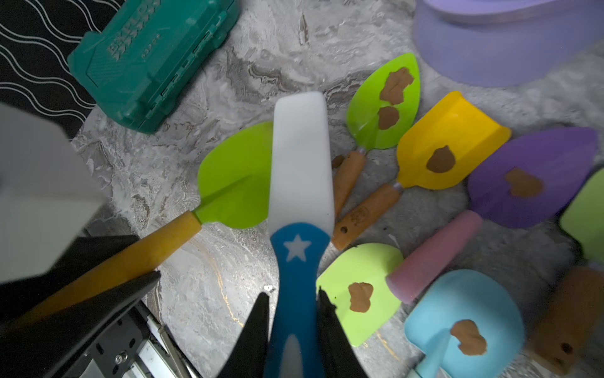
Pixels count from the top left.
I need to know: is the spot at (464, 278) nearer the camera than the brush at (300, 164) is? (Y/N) N
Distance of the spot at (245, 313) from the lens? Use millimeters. ~244 millimeters
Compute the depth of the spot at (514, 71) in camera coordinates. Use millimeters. ~196 millimeters
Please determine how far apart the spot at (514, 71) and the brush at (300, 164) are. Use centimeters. ~23.5 centimeters
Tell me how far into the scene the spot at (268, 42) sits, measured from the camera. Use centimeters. ~31.1 centimeters
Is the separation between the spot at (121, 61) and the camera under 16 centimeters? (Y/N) N
